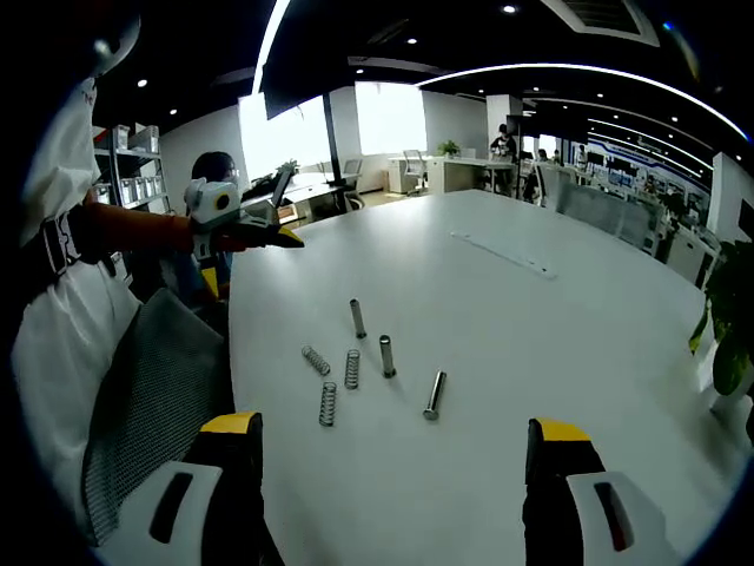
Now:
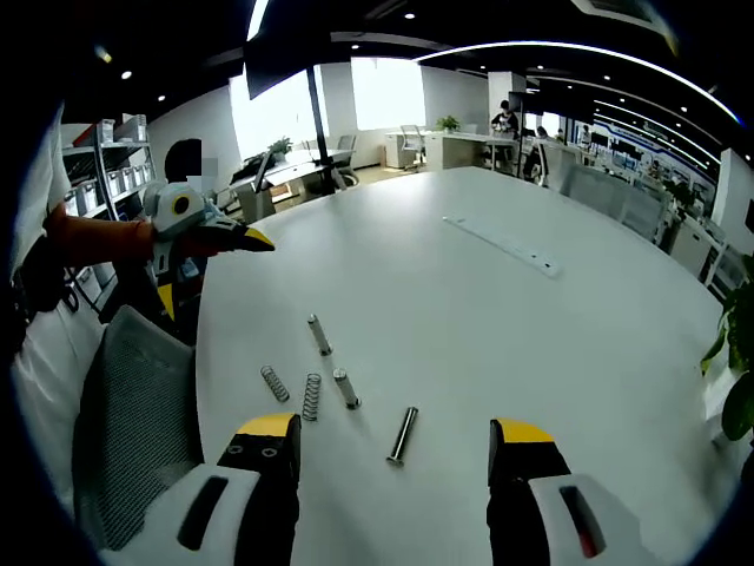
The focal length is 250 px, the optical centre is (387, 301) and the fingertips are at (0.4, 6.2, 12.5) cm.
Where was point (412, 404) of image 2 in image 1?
[441, 369]
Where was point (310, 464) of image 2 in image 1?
[352, 424]
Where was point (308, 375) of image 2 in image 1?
[348, 351]
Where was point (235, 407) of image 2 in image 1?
[274, 381]
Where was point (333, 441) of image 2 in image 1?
[374, 404]
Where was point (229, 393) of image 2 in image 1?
[268, 369]
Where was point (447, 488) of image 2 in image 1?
[476, 436]
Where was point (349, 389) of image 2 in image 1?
[389, 357]
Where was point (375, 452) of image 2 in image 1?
[411, 411]
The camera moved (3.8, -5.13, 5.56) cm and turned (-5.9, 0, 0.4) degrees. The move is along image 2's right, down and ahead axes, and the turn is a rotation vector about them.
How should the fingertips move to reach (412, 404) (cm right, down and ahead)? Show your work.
Same point in image 1: (441, 369)
Lens distortion: small
With the camera's turn undone = (441, 369) rotated by (5.9, 0, -0.4) degrees = (440, 342)
Shift in y = 342 - 404 = -62 px
Pixels from centre = 342 - 301 = 41 px
Depth = (focal length * move down - pixels from centre * move ahead) / shift = (250 * (-5.13) - 41 * 5.56) / (-62) = (-1282.5 - 227.96) / (-62) = -1510.46 / (-62) = 24.4 cm
Right of the camera ~ 2.6 cm
Down from the camera ~ 10.7 cm
From the fingertips = (right, down, depth) - fingertips = (2.6, 10.7, 24.4) - (0.4, 6.2, 12.5) = (2.2, 4.5, 11.9) cm
Would the fingertips close on that exact spot? no
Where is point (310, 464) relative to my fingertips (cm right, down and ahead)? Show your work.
Same point in image 1: (352, 424)
Lens distortion: too large to triangulate
Estimated depth ~ 19.2 cm
Right of the camera ~ -7.3 cm
Down from the camera ~ 15.3 cm
From the fingertips = (right, down, depth) - fingertips = (-7.3, 15.3, 19.2) - (0.4, 6.2, 12.5) = (-7.7, 9.1, 6.7) cm
Would the fingertips close on that exact spot? no
